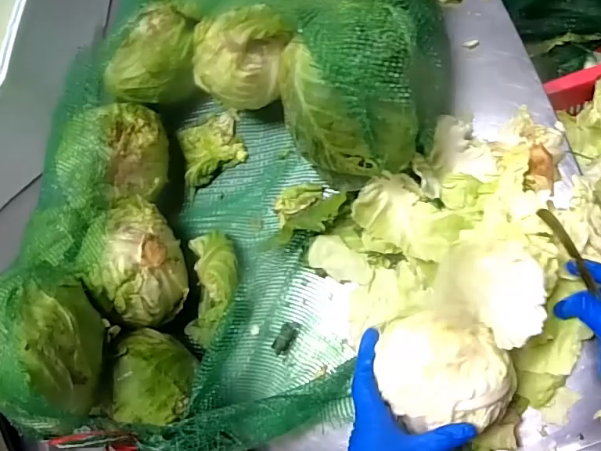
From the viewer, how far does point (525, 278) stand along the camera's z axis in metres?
0.37

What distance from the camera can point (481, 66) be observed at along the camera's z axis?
1.739ft

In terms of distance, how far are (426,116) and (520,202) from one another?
4.92 inches

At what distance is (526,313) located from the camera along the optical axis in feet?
1.18

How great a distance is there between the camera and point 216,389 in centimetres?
50.8

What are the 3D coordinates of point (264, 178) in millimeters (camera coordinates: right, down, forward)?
(-47, -59, 612)

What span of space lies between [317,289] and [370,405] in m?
0.18

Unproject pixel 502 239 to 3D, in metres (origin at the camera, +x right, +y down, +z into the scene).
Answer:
(0.175, 0.012, 0.394)

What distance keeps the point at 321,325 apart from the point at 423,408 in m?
0.19

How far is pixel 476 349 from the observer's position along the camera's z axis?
1.205 ft

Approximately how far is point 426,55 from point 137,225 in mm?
366

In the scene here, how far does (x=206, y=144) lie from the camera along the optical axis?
0.64m

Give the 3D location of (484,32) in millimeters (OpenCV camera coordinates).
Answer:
(212, -245, 537)

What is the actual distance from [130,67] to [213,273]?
0.931 ft

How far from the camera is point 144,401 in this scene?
1.557 feet

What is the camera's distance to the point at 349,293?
21.05 inches

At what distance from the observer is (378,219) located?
1.660 ft
